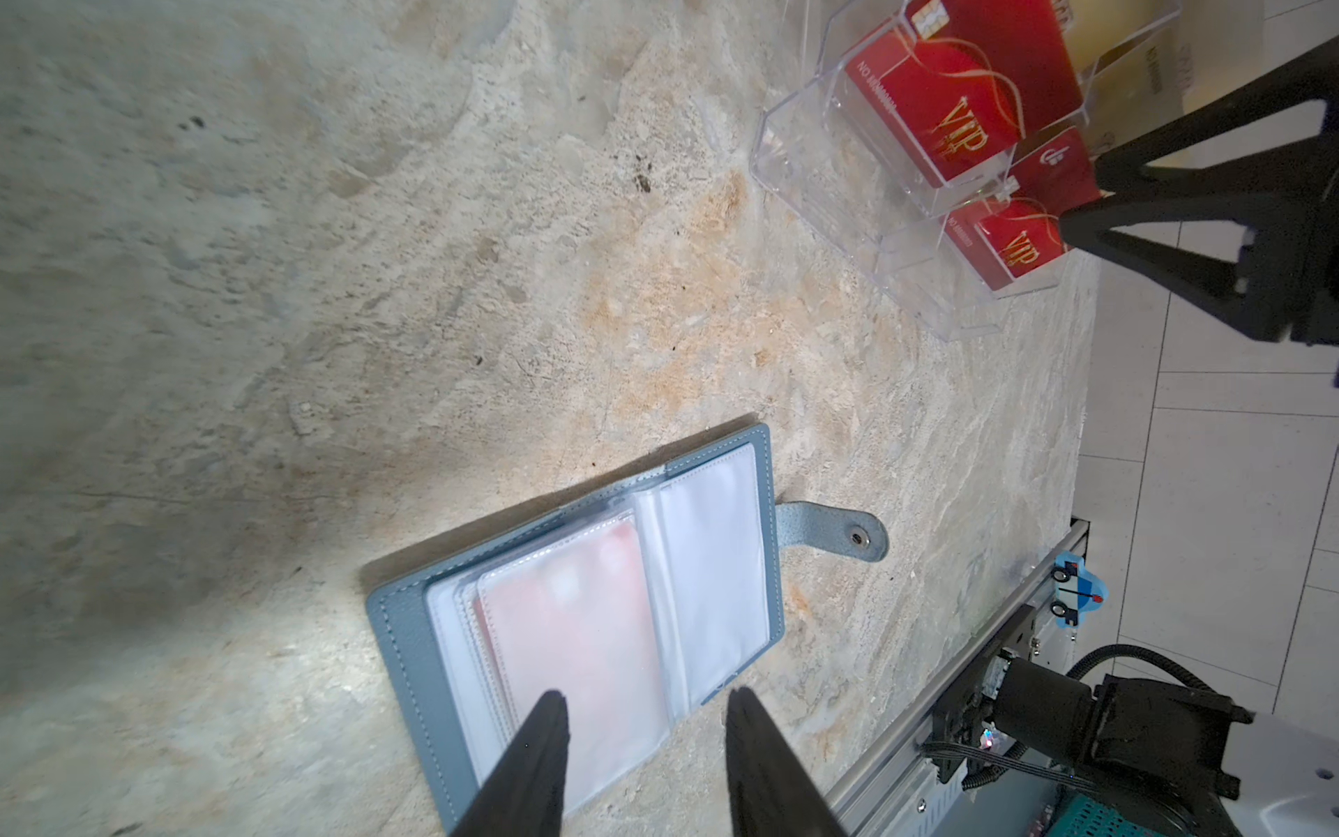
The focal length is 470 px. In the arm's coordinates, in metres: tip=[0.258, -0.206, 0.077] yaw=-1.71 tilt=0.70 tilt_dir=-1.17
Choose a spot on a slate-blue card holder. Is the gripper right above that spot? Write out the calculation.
Slate-blue card holder: at (405, 623)
Where the gripper would land: (524, 605)
Gap right in the picture ≈ -0.032 m
Gap up in the picture ≈ 0.003 m
Picture right, in the arm's axes = (cos(yaw), sin(yaw)) = (cos(-1.71), sin(-1.71)) = (-0.139, -0.990)
Picture up, in the arm's axes = (-sin(yaw), cos(yaw)) = (0.990, -0.139)
Move = gap right * picture right + gap up * picture up = -0.032 * (-0.139, -0.990) + 0.003 * (0.990, -0.139) = (0.007, 0.031) m
Target = tip + move = (0.258, -0.206) + (0.007, 0.031) = (0.265, -0.175) m
Length of the move = sqrt(0.007^2 + 0.031^2) = 0.032 m
Lined up (within 0.02 m)? 0.032 >= 0.02, so no
